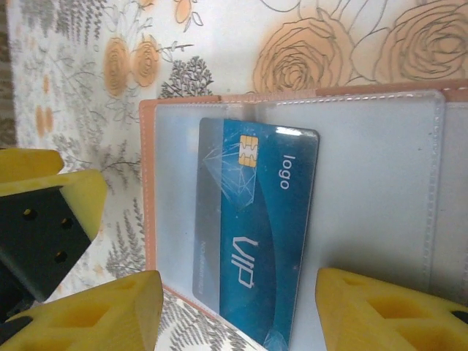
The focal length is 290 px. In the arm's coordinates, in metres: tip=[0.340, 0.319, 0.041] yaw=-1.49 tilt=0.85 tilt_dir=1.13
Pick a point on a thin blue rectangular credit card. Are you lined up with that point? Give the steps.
Thin blue rectangular credit card: pixel (257, 166)
Where the gripper would land, going straight down: (280, 265)
Offset right in the picture ≈ -0.009 m
Offset up in the picture ≈ 0.038 m
Picture right, in the arm's axes = (cos(yaw), sin(yaw)) = (cos(-1.49), sin(-1.49)) = (0.081, -0.997)
Picture up, in the arm's axes = (-sin(yaw), cos(yaw)) = (0.997, 0.081)
Move = offset right × picture right + offset up × picture up = -0.009 × (0.081, -0.997) + 0.038 × (0.997, 0.081) = (0.037, 0.012) m
New position = tip + move = (0.340, 0.319) + (0.037, 0.012) = (0.377, 0.331) m
Distance to move = √(0.037² + 0.012²) = 0.039 m
Lined up (within 0.02 m)? 0.039 ≥ 0.02, so no
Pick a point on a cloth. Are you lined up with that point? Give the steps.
Cloth: pixel (90, 58)
Where the gripper would land, going straight down: (280, 265)
Offset right in the picture ≈ -0.180 m
Offset up in the picture ≈ 0.123 m
Picture right, in the arm's axes = (cos(yaw), sin(yaw)) = (cos(-1.49), sin(-1.49)) = (0.081, -0.997)
Picture up, in the arm's axes = (-sin(yaw), cos(yaw)) = (0.997, 0.081)
Move = offset right × picture right + offset up × picture up = -0.180 × (0.081, -0.997) + 0.123 × (0.997, 0.081) = (0.108, 0.189) m
New position = tip + move = (0.340, 0.319) + (0.108, 0.189) = (0.448, 0.508) m
Distance to move = √(0.108² + 0.189²) = 0.218 m
Lined up (within 0.02 m)? 0.218 ≥ 0.02, so no
